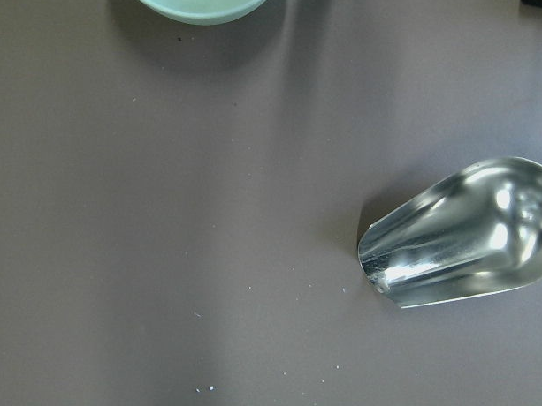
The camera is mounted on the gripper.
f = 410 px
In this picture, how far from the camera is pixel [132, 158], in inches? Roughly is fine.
Around 13in.
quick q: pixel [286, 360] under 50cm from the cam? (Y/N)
Y.
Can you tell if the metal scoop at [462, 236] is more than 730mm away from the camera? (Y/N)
N.
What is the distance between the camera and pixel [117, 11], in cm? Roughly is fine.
Around 31cm.
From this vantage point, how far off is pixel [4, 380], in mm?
Around 321mm.
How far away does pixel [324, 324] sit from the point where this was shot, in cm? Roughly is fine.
Around 33cm.
